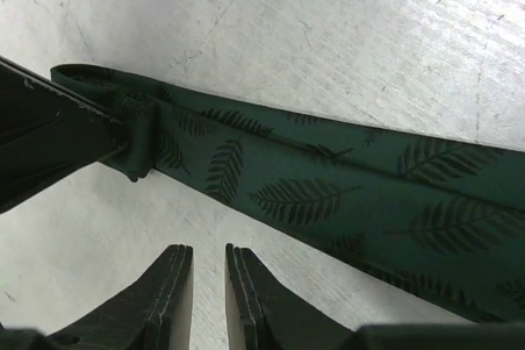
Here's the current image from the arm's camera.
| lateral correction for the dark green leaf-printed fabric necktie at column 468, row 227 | Right |
